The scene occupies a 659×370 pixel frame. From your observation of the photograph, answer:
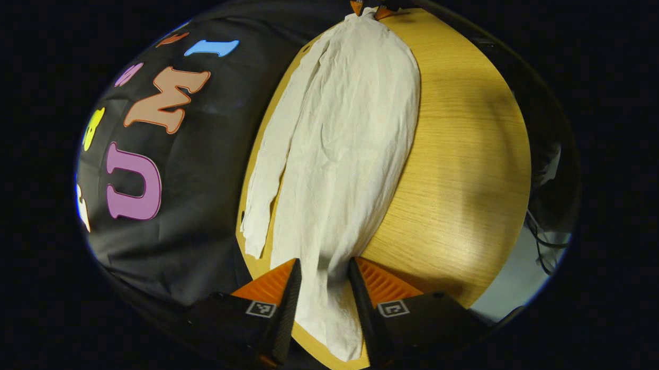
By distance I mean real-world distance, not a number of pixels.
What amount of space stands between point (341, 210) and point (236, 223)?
650mm

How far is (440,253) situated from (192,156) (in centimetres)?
70.4

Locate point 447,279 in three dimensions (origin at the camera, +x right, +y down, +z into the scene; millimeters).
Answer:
(74, 65, 69)

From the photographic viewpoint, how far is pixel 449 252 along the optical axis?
76 millimetres

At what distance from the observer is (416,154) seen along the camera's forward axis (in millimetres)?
107

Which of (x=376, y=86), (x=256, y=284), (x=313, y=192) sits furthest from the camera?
(x=313, y=192)

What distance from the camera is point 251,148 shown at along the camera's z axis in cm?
63.5

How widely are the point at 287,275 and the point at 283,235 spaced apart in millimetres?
139

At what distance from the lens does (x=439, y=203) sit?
0.293ft

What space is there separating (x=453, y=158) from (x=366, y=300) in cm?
10.9

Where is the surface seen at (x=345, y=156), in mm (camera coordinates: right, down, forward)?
(15, -30, 153)

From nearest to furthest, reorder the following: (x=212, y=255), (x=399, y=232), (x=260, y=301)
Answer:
(x=260, y=301), (x=399, y=232), (x=212, y=255)

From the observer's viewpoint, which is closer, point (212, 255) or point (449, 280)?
point (449, 280)

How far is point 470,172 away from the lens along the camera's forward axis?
75mm

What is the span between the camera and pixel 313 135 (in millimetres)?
218

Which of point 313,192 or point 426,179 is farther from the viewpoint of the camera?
point 313,192

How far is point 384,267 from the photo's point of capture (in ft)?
0.360

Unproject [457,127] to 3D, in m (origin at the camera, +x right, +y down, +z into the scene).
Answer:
(0.085, -0.045, 0.083)

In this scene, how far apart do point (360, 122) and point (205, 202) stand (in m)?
0.647

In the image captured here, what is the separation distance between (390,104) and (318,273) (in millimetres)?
189

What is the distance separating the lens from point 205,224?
1.730ft

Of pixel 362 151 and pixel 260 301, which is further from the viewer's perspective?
pixel 362 151

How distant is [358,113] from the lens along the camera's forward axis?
5.97 inches
